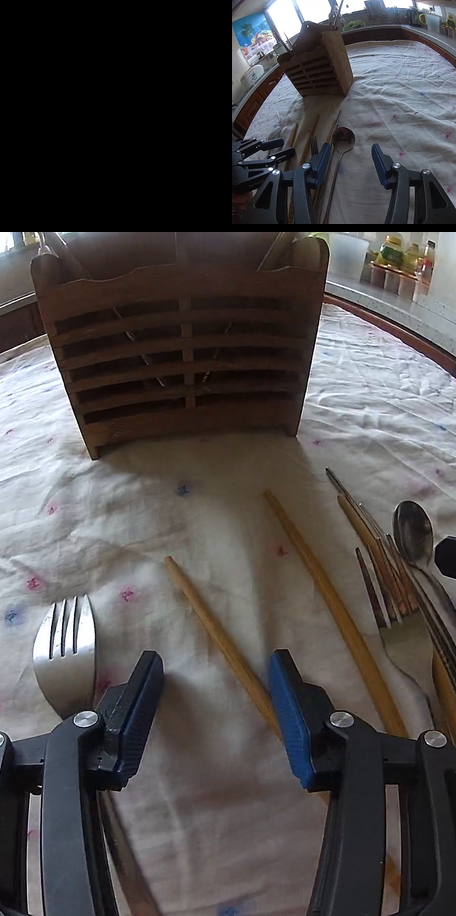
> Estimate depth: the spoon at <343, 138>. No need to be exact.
14 cm
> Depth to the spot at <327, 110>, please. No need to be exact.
21 cm
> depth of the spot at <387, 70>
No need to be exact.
25 cm
